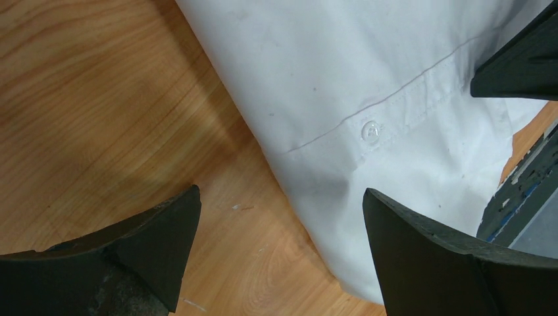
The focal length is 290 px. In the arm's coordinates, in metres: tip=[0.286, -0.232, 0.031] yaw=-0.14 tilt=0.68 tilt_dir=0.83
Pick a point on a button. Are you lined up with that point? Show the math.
Button: at (370, 130)
Spot straight below the gripper: (277, 189)
Gap right in the image ≈ 0.052 m
Gap up in the image ≈ 0.031 m
Image right, in the arm's axes = (cos(yaw), sin(yaw)) = (cos(-0.14), sin(-0.14)) = (0.990, -0.140)
Image up, in the arm's axes = (-sin(yaw), cos(yaw)) = (0.140, 0.990)
Move = gap right · image right + gap up · image up = 0.052 · (0.990, -0.140) + 0.031 · (0.140, 0.990) = (0.056, 0.023) m
Goal = tip + move = (0.286, -0.232) + (0.056, 0.023) = (0.342, -0.209) m
Distance to move = √(0.056² + 0.023²) = 0.061 m
Lined up (within 0.02 m)? 0.061 ≥ 0.02, so no
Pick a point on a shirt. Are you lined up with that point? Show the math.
Shirt: at (345, 72)
Spot straight below the gripper: (277, 189)
Gap right in the image ≈ 0.031 m
Gap up in the image ≈ 0.061 m
Image right, in the arm's axes = (cos(yaw), sin(yaw)) = (cos(-0.14), sin(-0.14)) = (0.990, -0.140)
Image up, in the arm's axes = (-sin(yaw), cos(yaw)) = (0.140, 0.990)
Move = gap right · image right + gap up · image up = 0.031 · (0.990, -0.140) + 0.061 · (0.140, 0.990) = (0.039, 0.056) m
Goal = tip + move = (0.286, -0.232) + (0.039, 0.056) = (0.325, -0.176) m
Distance to move = √(0.039² + 0.056²) = 0.068 m
Lined up (within 0.02 m)? 0.068 ≥ 0.02, so no
